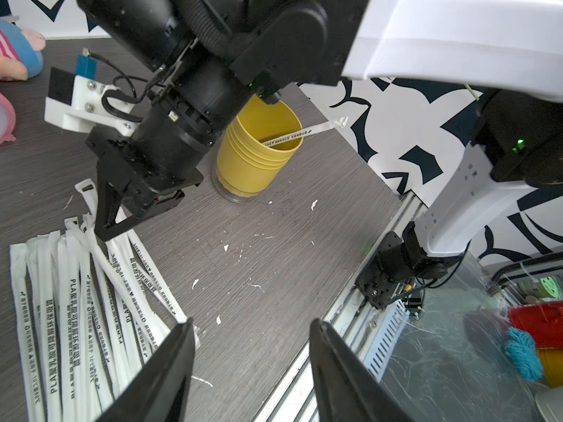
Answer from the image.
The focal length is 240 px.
### How far ahead of the fingertips is the yellow cup at column 250, row 163, measured along the gripper's pointing direction? Tell me briefly.
28.3 cm or so.

### What left-right shift would put the TCP in line with the yellow cup at column 250, row 163? Tell me briefly.
Should be 0.3 cm right.

